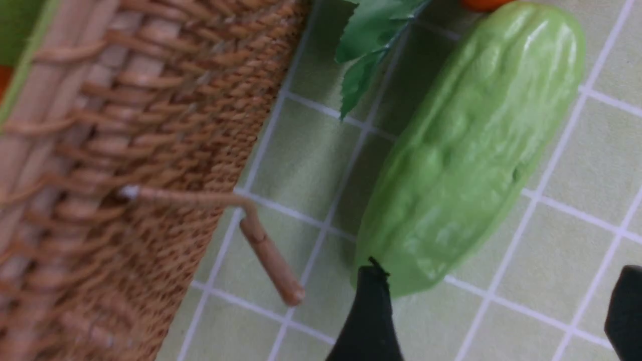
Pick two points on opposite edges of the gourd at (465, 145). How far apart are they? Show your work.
True size ~ 4.5 cm
Opposite edges: (416, 114), (525, 183)
Apparent size = sqrt((525 - 416)**2 + (183 - 114)**2) = 129 px
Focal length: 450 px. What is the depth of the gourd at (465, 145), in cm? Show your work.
Distance = focal length * true size / apparent size = 450 * 4.5 / 129 = 15.7 cm
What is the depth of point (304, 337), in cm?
20.7
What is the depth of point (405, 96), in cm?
19.1
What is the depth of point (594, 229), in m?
0.194
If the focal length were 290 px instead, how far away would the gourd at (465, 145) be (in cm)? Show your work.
Distance = focal length * true size / apparent size = 290 * 4.5 / 129 = 10.1 cm
